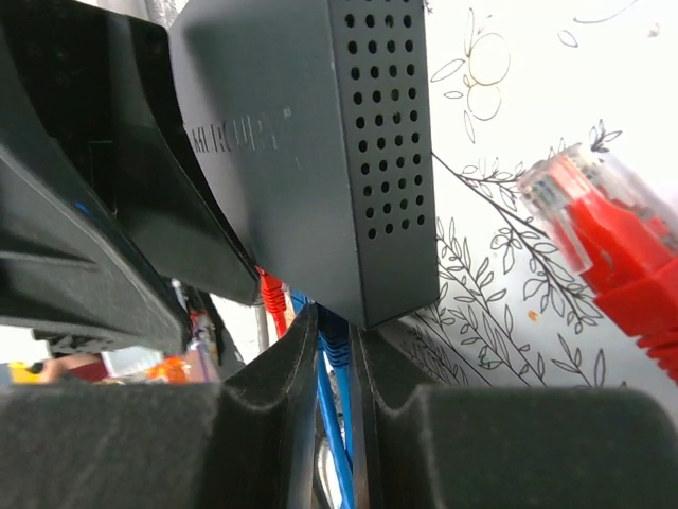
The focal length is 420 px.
the spot at pixel [460, 111] distance from lens (centimeters) = 9.1
closest between the spot at pixel [428, 351] and the spot at pixel [587, 249] = spot at pixel [587, 249]
depth margin the spot at pixel [193, 119] over the spot at pixel [625, 348] (centimeters) = 10.8
